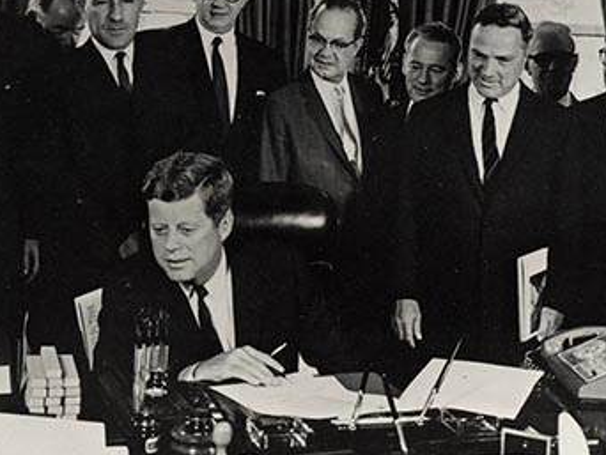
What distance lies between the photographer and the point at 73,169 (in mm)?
3321

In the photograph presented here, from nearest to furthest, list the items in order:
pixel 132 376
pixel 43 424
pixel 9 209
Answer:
pixel 43 424
pixel 132 376
pixel 9 209

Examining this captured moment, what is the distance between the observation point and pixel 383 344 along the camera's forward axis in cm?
350

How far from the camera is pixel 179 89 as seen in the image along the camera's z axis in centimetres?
345

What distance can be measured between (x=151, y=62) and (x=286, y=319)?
3.69 feet

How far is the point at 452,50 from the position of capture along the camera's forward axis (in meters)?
3.83

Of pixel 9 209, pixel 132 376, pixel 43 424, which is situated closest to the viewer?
pixel 43 424

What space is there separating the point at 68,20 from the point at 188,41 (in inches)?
15.5

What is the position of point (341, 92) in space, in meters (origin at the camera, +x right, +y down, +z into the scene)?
(0.13, -0.45, 3.61)

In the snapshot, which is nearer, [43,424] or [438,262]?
[43,424]

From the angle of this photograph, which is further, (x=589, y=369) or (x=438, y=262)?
(x=438, y=262)

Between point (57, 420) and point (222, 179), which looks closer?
point (57, 420)

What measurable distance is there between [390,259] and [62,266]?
3.35 feet

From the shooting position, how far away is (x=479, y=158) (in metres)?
3.30

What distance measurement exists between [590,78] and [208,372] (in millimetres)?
2755

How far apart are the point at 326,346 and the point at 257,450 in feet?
3.04

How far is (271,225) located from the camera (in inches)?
109

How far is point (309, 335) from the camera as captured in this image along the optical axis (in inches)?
108

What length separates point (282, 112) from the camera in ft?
11.7

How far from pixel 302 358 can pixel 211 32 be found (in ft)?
4.06

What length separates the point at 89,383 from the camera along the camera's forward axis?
2329mm

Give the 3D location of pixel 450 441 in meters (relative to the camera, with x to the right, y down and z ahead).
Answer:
(0.26, 0.37, 1.88)

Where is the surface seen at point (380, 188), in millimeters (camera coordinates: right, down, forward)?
(256, -130, 3593)
